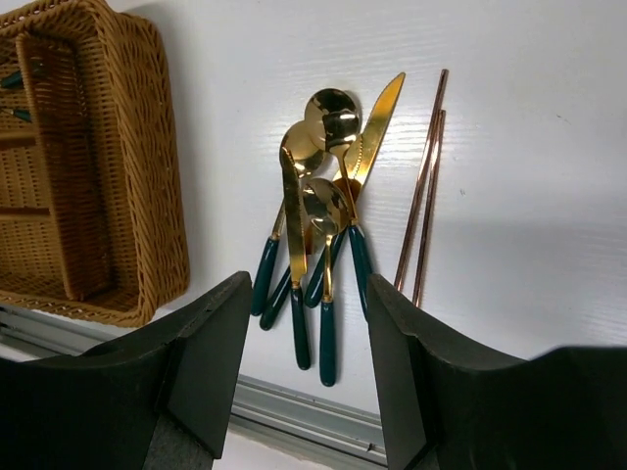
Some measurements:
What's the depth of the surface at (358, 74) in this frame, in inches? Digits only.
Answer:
11.0
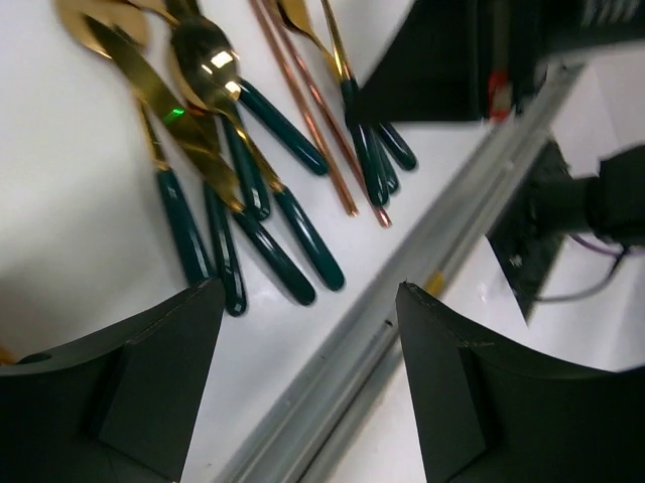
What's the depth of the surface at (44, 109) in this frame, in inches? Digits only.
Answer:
7.2
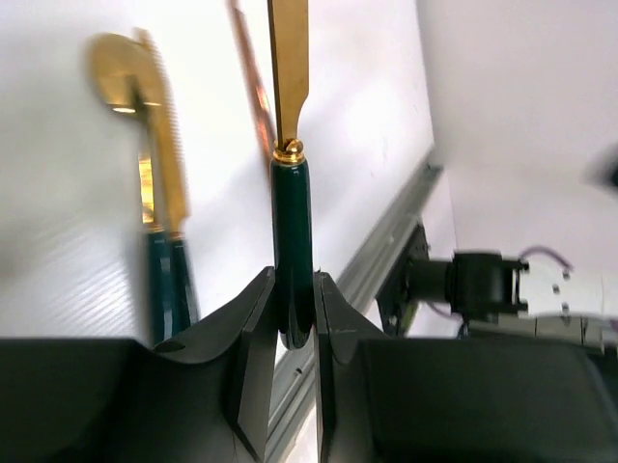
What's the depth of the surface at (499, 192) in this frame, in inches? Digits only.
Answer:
27.7
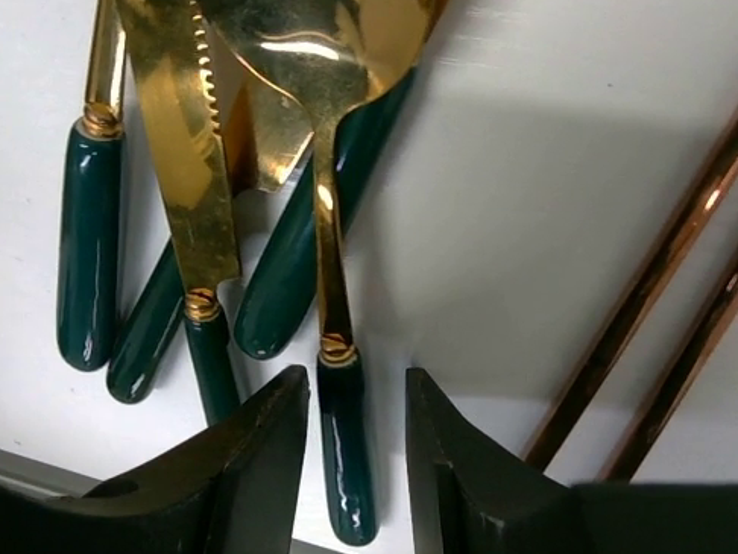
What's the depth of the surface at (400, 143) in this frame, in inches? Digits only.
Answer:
4.5
